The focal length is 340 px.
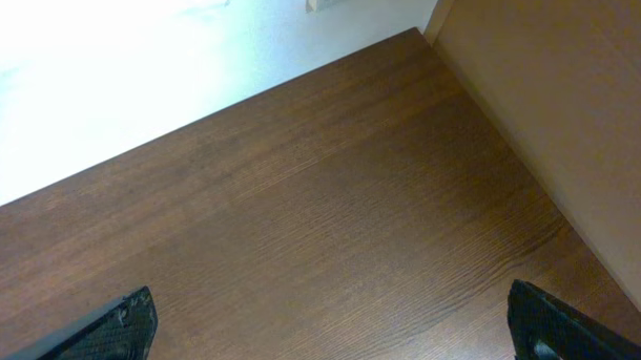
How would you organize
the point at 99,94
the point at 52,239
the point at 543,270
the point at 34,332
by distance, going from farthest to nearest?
1. the point at 543,270
2. the point at 52,239
3. the point at 34,332
4. the point at 99,94

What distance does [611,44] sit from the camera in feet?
1.280

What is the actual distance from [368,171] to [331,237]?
116 mm

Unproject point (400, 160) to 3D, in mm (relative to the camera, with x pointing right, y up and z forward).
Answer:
(123, 31, 525)

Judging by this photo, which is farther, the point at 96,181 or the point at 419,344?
the point at 96,181

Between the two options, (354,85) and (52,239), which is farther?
(354,85)

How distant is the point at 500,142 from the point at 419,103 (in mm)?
143

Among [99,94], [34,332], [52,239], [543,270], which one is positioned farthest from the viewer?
[543,270]

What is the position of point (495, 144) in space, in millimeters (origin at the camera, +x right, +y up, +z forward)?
(281, 57, 547)

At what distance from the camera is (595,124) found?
43.9cm

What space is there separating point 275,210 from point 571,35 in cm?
44.3

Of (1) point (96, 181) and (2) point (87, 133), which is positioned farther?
(1) point (96, 181)

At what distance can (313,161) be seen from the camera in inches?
20.20

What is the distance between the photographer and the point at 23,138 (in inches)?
14.71

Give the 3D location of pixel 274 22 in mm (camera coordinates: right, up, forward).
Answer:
(-57, 198, 426)

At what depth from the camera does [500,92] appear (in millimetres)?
555

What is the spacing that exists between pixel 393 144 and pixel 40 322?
1.730 feet

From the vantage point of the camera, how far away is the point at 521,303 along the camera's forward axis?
84mm

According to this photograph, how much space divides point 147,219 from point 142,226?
0.011m

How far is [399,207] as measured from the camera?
0.498 meters

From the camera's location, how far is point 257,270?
45.4 cm

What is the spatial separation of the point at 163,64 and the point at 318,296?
0.343 meters

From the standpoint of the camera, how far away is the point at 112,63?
351mm
